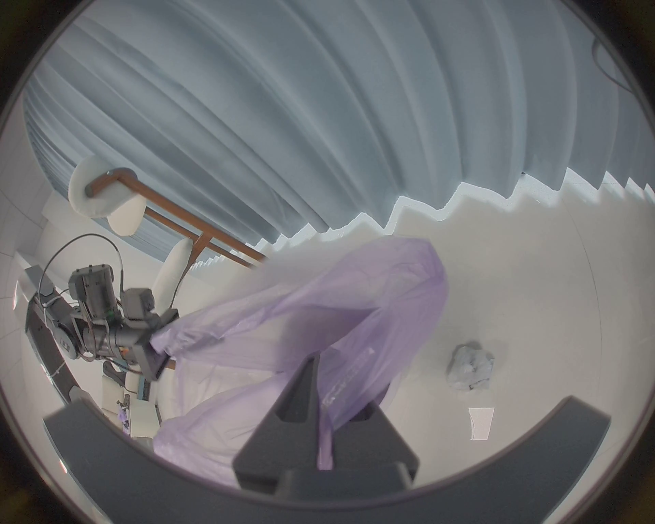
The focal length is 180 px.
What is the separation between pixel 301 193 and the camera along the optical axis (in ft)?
1.679

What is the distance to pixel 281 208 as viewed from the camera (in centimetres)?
66.1

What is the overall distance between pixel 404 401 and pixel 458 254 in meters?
0.383

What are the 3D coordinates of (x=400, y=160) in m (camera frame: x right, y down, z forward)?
(0.194, -0.265, 0.404)

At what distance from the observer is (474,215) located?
39.5 centimetres

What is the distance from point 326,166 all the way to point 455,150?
13.12 inches

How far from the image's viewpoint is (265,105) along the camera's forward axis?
31.2 cm

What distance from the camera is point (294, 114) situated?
1.117 ft

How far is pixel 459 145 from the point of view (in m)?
0.323

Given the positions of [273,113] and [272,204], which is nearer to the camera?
[273,113]

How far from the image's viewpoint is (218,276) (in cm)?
119.9

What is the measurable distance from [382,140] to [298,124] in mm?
212

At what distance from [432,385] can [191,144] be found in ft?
2.897

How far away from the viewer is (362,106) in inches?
12.13

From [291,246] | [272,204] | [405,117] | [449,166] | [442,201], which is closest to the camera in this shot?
[405,117]

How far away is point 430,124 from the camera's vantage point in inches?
10.19

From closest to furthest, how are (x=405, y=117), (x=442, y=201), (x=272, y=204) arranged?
1. (x=405, y=117)
2. (x=442, y=201)
3. (x=272, y=204)

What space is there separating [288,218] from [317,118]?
18.32 inches

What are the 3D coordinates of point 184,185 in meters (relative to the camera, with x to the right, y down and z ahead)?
(-0.657, -0.357, 0.641)

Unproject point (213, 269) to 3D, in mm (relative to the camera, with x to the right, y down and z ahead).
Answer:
(-956, 59, 1340)

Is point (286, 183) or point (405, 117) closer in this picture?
point (405, 117)

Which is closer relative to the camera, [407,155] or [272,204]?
[407,155]

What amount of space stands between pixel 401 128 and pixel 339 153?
15.1 cm
